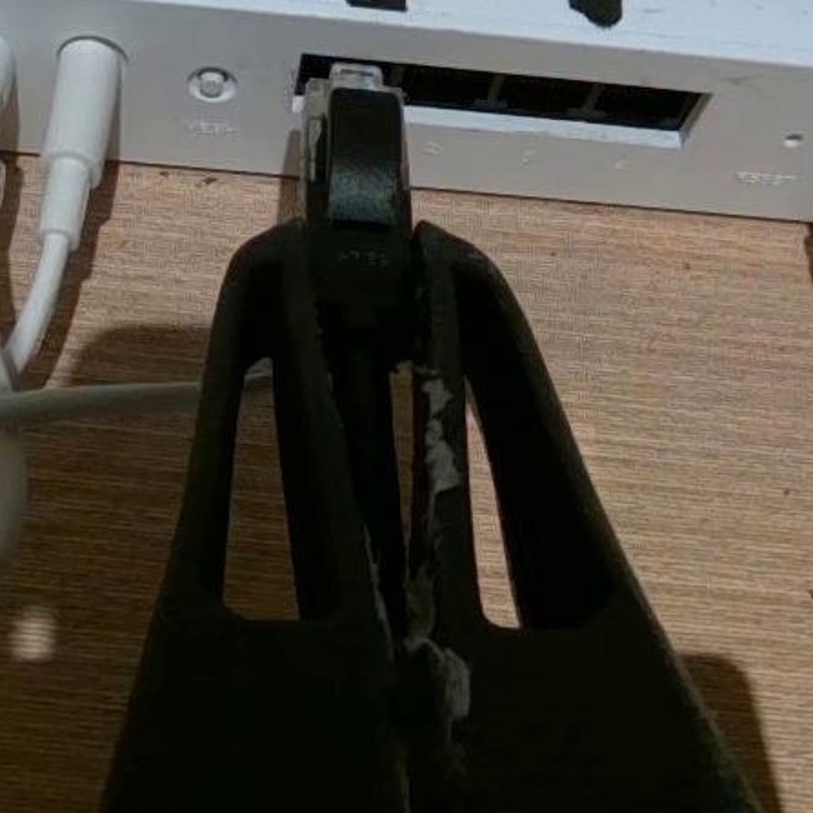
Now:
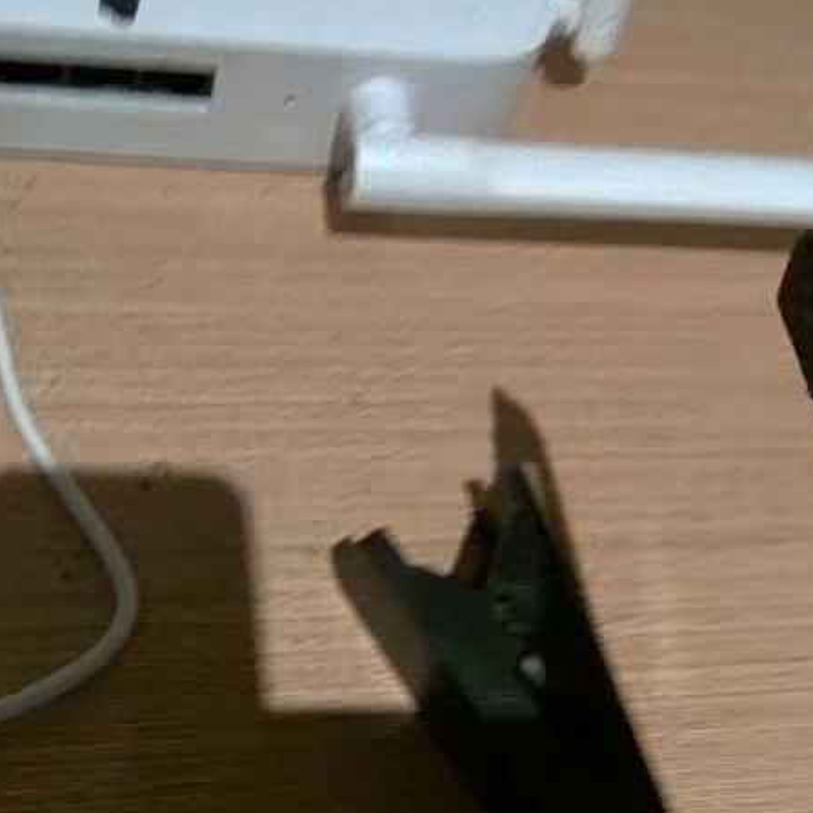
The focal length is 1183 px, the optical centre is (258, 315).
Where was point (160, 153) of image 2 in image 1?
[592, 194]
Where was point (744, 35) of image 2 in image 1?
out of view
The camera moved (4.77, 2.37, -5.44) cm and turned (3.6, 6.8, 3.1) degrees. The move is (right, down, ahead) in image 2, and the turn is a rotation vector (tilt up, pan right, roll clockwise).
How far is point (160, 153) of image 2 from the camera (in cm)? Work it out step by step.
In image 1: (592, 194)
Lens distortion: small
With the camera's turn undone = (592, 194) rotated by (-3.6, -6.8, -3.1) degrees = (439, 257)
Shift in x = 439 - 160 = 279 px
Pixels from centre = 439 - 258 = 181 px
Depth = (focal length * move right - pixels from centre * move ahead) / shift = (1183 * 4.77 - 181 * (-5.44)) / 279 = (5642.91 - (-984.64)) / 279 = 6627.55 / 279 = 23.8 cm
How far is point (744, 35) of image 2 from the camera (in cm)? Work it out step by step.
In image 1: out of view, so can't triangulate
Depth ~ 29.3 cm
